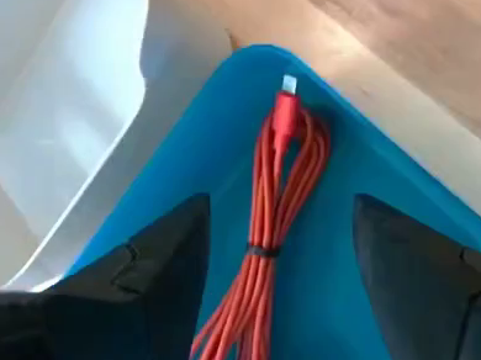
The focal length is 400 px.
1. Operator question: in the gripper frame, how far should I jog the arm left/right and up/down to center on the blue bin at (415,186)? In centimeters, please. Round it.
right: 6, then down: 2
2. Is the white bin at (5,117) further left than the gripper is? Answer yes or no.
yes
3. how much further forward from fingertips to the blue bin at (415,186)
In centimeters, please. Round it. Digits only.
6
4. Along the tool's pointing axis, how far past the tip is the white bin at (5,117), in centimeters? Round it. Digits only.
18
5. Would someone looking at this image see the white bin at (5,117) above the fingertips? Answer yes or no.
yes
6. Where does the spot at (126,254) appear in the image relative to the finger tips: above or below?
below
